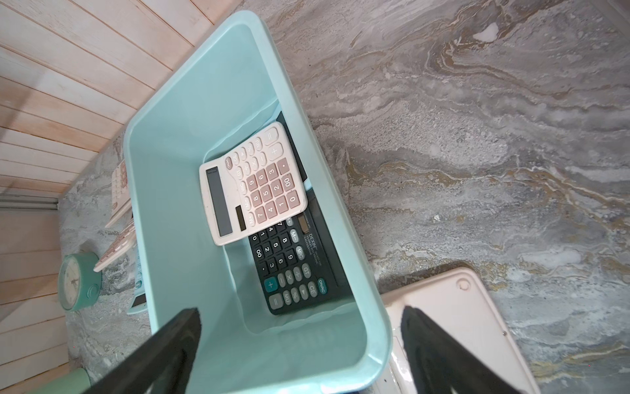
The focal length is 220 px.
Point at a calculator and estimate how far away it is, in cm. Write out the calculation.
Pixel: (252, 186)
Edges: (234, 148), (267, 227)
Span in pixels = sqrt((267 - 234)**2 + (227 - 148)**2) = 86 px
Real span ~ 11.6 cm
Distance from the camera = focal length * real span / span in pixels = 220 * 11.6 / 86 = 29.7 cm
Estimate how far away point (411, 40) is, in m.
0.271
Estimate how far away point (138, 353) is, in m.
0.069
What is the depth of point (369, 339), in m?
0.131
